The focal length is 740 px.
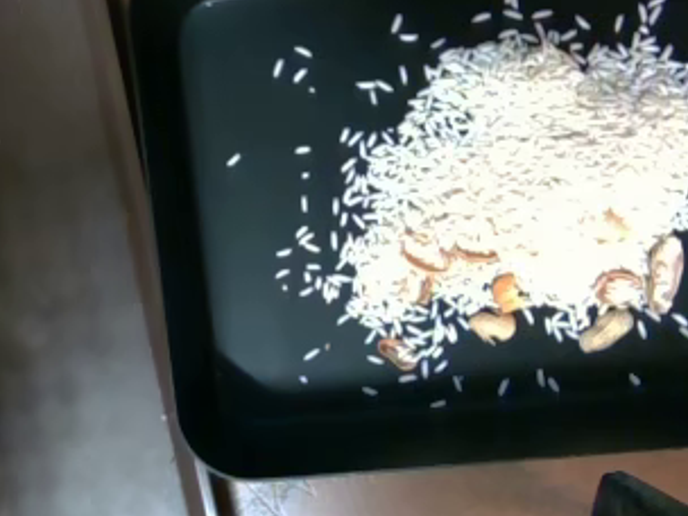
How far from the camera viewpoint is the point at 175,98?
0.275 metres

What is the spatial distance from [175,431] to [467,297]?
12.4 cm

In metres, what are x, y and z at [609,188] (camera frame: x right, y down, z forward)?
(0.094, -0.025, 0.284)

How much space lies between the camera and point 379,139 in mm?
282

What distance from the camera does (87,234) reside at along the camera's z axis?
281 millimetres

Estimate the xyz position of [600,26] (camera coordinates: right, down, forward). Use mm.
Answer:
(91, -84, 283)

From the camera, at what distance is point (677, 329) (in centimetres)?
28.9

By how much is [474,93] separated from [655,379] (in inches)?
4.90

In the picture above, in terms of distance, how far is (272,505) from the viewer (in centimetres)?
29.0

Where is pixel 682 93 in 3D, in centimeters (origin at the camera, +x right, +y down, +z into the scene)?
(11.9, -5.9, 28.4)

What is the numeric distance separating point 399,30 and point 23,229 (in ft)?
0.541

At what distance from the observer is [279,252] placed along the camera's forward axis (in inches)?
11.17

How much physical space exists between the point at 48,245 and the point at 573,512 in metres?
0.229

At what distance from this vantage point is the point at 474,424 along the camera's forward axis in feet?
0.925

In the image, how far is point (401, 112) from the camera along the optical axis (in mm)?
282

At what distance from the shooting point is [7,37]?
27.6 cm

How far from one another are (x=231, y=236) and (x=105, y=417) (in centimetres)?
9.0

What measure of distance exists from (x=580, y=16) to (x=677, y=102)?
0.152 feet
